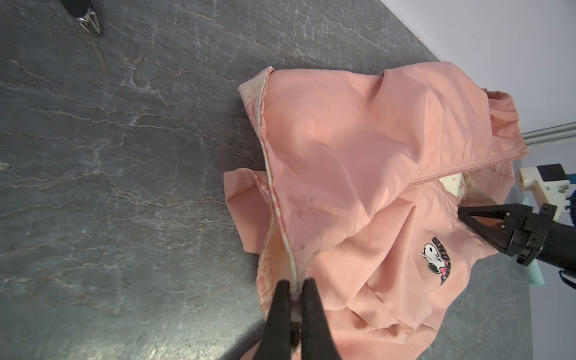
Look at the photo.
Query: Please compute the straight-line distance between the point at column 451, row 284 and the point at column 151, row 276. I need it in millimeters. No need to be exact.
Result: 372
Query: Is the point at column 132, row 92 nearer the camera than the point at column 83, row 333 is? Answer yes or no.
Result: No.
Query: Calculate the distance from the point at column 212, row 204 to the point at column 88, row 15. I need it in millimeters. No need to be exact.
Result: 162
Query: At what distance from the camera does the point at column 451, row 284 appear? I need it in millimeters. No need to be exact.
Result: 290
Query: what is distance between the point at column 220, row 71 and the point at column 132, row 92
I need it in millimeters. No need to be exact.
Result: 81
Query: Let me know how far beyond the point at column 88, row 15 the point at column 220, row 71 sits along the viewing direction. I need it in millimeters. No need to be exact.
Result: 59
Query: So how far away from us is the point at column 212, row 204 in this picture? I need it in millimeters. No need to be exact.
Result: 192
